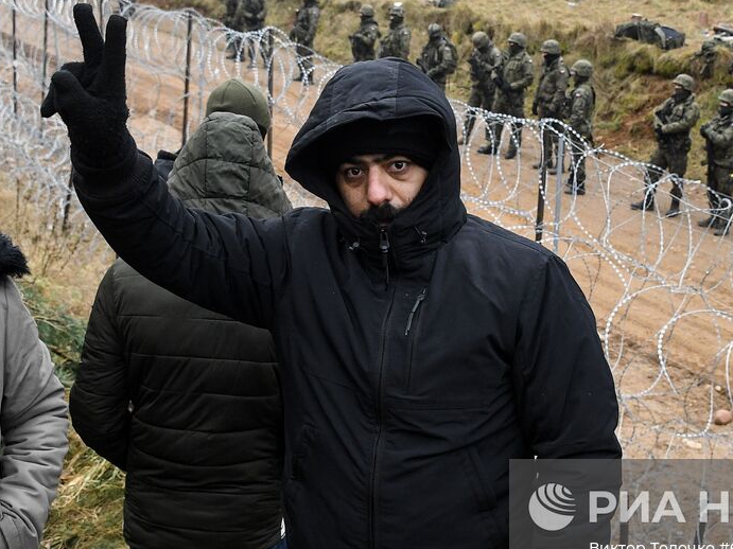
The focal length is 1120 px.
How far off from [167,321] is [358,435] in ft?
2.72

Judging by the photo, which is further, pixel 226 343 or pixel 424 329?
pixel 226 343

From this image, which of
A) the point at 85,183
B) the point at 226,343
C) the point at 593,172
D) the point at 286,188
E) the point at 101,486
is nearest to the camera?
the point at 85,183

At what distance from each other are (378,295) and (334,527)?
438 mm

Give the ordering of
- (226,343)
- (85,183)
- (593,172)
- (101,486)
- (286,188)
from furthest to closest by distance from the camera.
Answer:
(593,172)
(286,188)
(101,486)
(226,343)
(85,183)

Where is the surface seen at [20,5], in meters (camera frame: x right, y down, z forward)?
(-3.93, -3.09, 13.25)

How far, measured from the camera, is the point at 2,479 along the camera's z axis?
2621mm

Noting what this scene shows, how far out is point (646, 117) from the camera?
14.1m

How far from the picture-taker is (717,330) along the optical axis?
7.67m

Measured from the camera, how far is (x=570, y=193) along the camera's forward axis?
38.5ft

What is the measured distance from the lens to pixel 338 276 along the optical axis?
2174mm

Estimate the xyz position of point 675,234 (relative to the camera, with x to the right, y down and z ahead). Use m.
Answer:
(2.87, -0.36, 10.14)

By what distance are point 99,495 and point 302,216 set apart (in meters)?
3.11

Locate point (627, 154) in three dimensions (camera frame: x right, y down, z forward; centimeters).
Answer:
(327, -151, 1374)

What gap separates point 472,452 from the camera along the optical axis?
2071 millimetres

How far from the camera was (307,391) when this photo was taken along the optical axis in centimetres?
218

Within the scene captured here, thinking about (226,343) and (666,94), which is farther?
(666,94)

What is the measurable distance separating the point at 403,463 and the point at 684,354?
609 cm

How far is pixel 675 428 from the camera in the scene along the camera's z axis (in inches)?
253

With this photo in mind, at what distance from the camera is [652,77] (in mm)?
14564

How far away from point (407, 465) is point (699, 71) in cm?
1287

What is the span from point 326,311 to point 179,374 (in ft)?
2.46

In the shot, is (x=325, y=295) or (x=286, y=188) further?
(x=286, y=188)
